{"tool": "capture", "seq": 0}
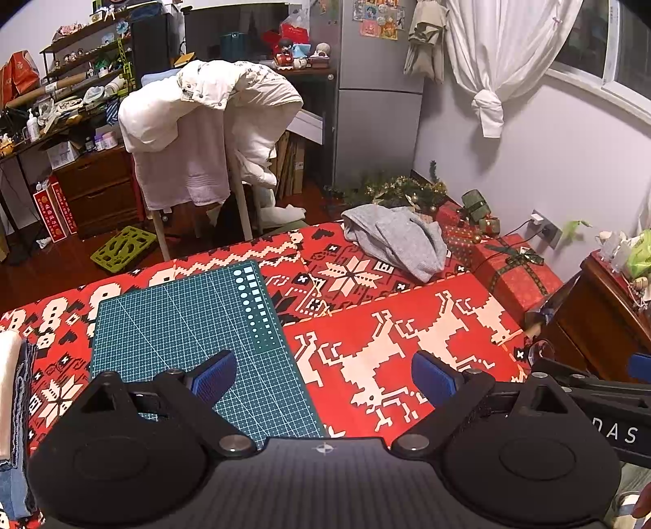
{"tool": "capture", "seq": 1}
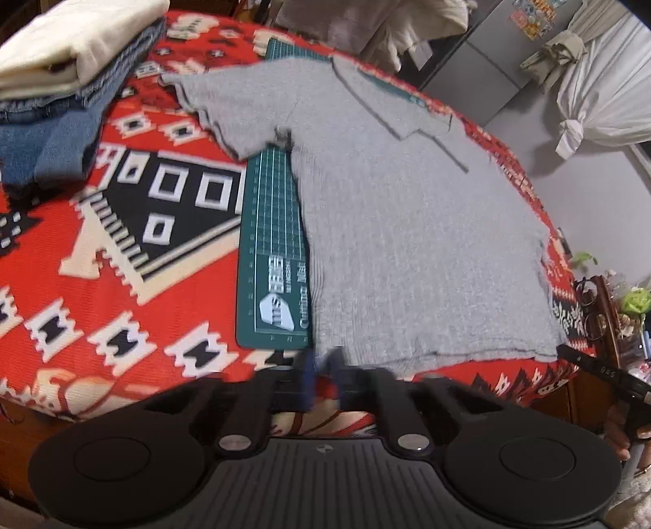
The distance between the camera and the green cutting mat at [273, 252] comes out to 189 millimeters.
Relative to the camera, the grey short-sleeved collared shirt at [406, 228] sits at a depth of 257 millimeters.
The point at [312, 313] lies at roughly 180 millimeters from the camera.
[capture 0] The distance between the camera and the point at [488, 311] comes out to 431 millimeters.
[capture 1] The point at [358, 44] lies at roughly 713 millimeters from the camera.
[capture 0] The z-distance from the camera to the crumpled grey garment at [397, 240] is 477 millimeters.
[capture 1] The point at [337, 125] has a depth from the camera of 282 millimeters.
